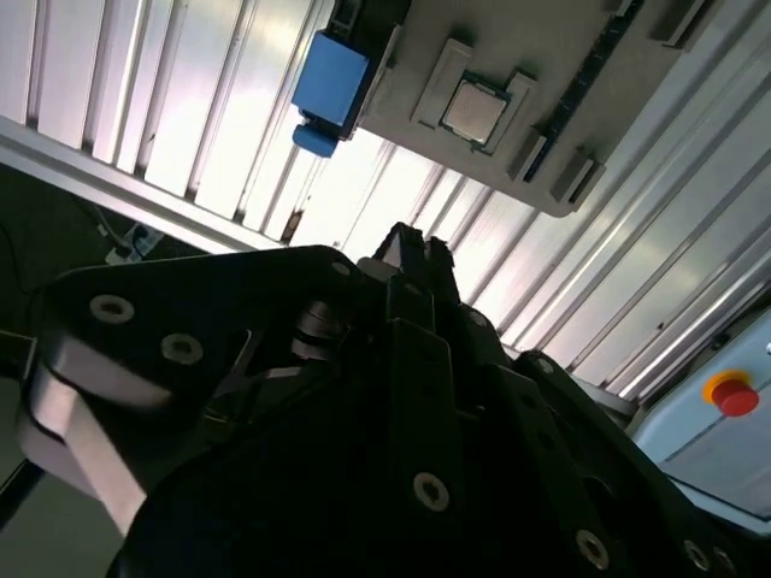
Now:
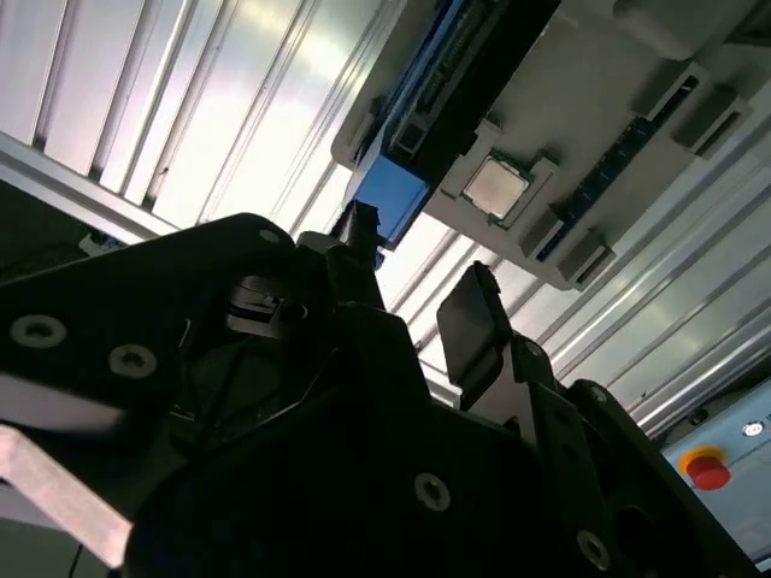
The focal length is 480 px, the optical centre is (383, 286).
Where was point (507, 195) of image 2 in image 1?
[486, 118]
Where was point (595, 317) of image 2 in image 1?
[597, 244]
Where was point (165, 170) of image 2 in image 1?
[153, 136]
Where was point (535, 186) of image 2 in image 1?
[513, 105]
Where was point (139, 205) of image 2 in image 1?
[131, 173]
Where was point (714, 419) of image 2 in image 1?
[735, 341]
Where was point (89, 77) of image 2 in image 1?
[70, 49]
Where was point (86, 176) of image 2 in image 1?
[79, 150]
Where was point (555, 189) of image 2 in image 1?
[536, 108]
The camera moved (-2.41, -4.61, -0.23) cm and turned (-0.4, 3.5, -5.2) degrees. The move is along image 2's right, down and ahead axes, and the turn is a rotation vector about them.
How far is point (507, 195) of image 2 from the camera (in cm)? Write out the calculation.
Match in image 1: (486, 118)
Lens distortion: small
With the camera's turn undone = (486, 118) rotated by (0.4, -3.5, 5.2) degrees = (471, 125)
Shift in y = 125 - 195 = -70 px
Pixels from centre = 125 - 286 = -161 px
Depth = (focal length × move down - pixels from centre × move ahead) / shift = (480 × (-4.61) - (-161) × (-0.23)) / (-70) = (-2212.8 - 37.03) / (-70) = -2249.83 / (-70) = 32.1 cm
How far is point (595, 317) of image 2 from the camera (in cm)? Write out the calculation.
Match in image 1: (597, 244)
Lens distortion: small
With the camera's turn undone = (597, 244) rotated by (0.4, -3.5, 5.2) degrees = (566, 260)
Shift in y = 260 - 317 = -57 px
Pixels from centre = 260 - 286 = -26 px
Depth = (focal length × move down - pixels from centre × move ahead) / shift = (480 × (-4.61) - (-26) × (-0.23)) / (-57) = (-2212.8 - 5.98) / (-57) = -2218.78 / (-57) = 38.9 cm
